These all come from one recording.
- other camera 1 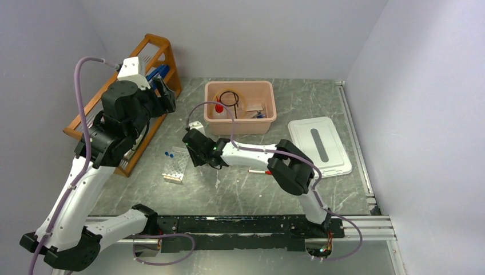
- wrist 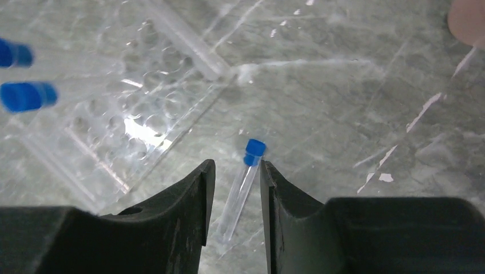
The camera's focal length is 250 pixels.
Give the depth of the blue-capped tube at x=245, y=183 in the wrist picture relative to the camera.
7.3 in
